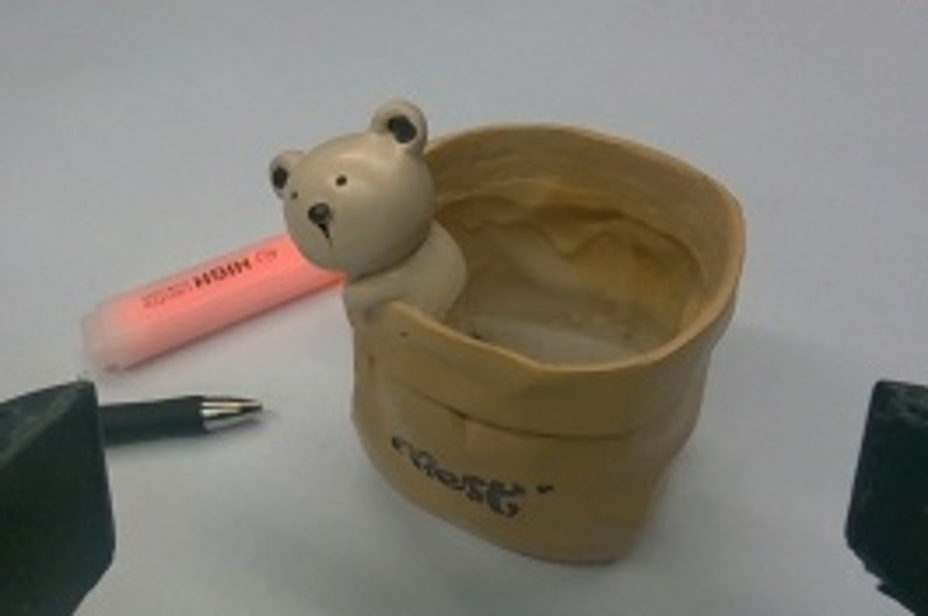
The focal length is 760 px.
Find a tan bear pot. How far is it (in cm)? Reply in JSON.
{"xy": [527, 404], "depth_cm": 13.4}
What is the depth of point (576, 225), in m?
0.180
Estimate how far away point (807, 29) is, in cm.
31.3
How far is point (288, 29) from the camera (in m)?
0.381
